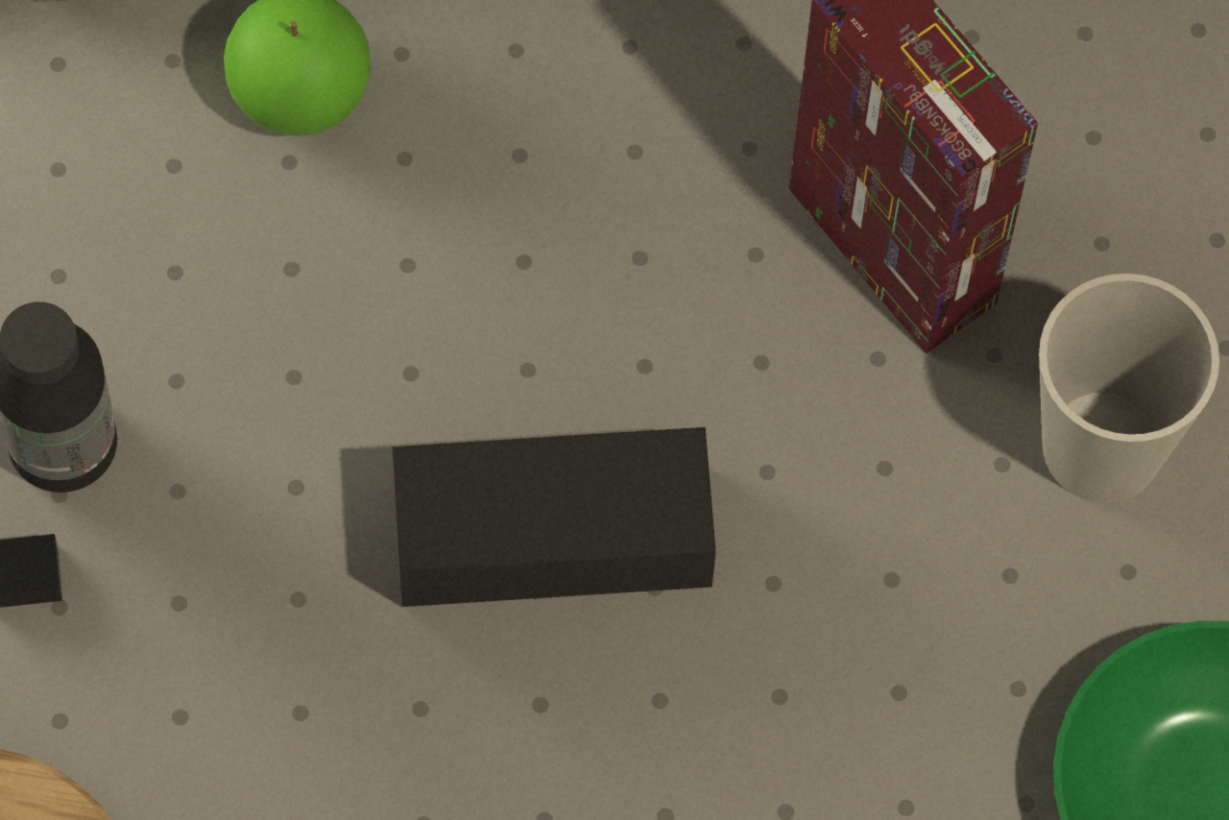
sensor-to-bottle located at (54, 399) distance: 2.0 m.
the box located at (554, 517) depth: 2.1 m.
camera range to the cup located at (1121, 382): 2.1 m.
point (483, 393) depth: 2.2 m.
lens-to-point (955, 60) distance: 2.0 m.
